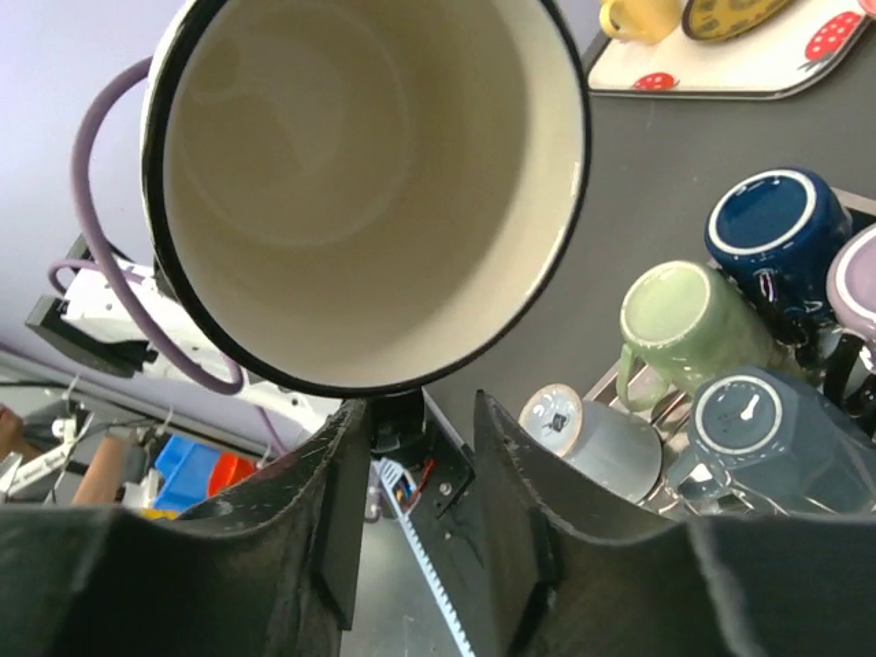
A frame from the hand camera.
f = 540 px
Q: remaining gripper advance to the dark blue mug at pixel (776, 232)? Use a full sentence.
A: Counting only the direction the gripper points, the dark blue mug at pixel (776, 232) is ahead of the jaw tips by 8.0 inches.
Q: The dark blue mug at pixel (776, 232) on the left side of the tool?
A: no
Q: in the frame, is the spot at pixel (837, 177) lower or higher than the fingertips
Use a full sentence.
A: In the frame, the spot at pixel (837, 177) appears higher than the fingertips.
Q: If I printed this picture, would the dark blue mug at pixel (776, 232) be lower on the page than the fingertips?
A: No.
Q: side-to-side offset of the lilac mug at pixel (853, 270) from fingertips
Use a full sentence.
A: In the left-right direction, the lilac mug at pixel (853, 270) is displaced from the claw by 9.8 inches right.
